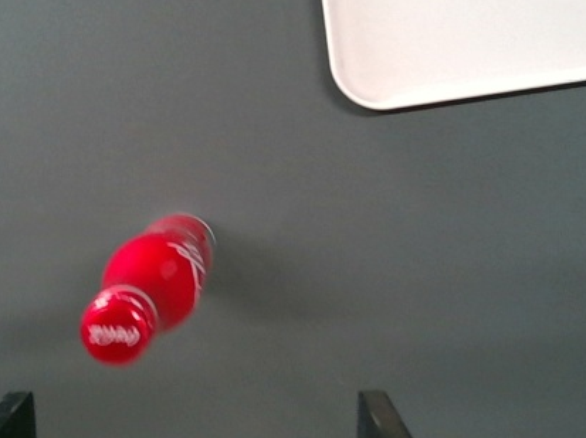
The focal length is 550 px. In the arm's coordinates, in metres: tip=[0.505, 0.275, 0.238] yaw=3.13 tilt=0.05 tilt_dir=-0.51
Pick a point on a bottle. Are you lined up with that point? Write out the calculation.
Bottle: at (153, 277)
Where the gripper would land: (228, 252)
Error right in the image ≈ -0.031 m
Error up in the image ≈ 0.011 m (as if seen from straight overhead; perspective puts the point's pixel below the landing spot)
Image right, in the arm's axes = (cos(yaw), sin(yaw)) = (cos(3.13), sin(3.13)) = (-1.000, 0.012)
Image up, in the arm's axes = (-sin(yaw), cos(yaw)) = (-0.012, -1.000)
Move = error right · image right + error up · image up = -0.031 · (-1.000, 0.012) + 0.011 · (-0.012, -1.000) = (0.031, -0.011) m
New position = tip + move = (0.505, 0.275) + (0.031, -0.011) = (0.536, 0.264) m
Length of the move = √(0.031² + (-0.011)²) = 0.033 m
Lined up (within 0.02 m)? 0.033 ≥ 0.02, so no
